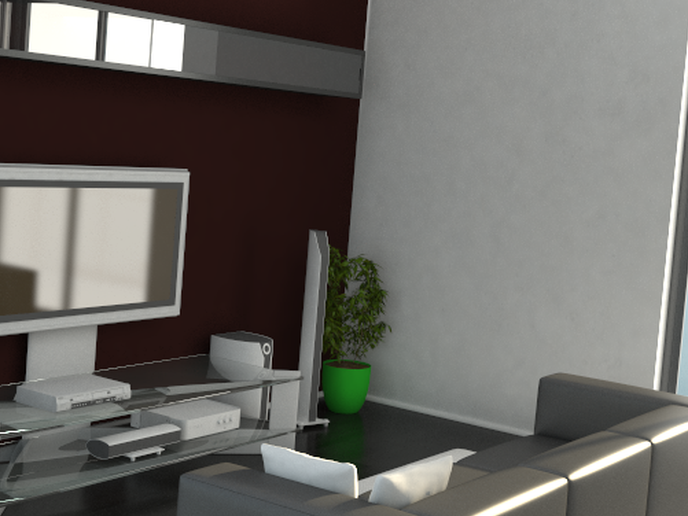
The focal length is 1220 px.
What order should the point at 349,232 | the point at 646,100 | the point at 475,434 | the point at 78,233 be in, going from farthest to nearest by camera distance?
the point at 349,232, the point at 475,434, the point at 646,100, the point at 78,233

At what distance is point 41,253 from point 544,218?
3.02 meters

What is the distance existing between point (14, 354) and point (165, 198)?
1.11 metres

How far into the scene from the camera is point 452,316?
776 centimetres

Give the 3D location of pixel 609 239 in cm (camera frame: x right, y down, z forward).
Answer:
(156, -11, 710)

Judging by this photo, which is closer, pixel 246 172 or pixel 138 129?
pixel 138 129

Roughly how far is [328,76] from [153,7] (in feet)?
4.08

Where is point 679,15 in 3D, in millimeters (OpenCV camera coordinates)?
(1905, -1379, 6780)

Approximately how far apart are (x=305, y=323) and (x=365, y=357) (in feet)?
2.25

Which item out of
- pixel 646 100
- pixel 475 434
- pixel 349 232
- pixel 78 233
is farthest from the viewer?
pixel 349 232

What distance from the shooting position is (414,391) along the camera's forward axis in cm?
796

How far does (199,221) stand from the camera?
7.04 m

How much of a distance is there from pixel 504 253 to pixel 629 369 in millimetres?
1066

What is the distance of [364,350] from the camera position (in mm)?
7641

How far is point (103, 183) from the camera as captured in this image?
6.15m

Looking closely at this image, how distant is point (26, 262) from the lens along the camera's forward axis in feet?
19.2

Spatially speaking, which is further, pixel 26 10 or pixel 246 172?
pixel 246 172

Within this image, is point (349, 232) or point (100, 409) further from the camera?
point (349, 232)

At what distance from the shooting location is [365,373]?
769cm

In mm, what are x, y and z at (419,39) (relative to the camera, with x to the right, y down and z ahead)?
(489, -1418, 7827)

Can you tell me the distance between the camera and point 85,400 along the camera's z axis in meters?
5.63

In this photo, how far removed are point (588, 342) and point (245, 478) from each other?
375 centimetres

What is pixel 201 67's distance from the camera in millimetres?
6442
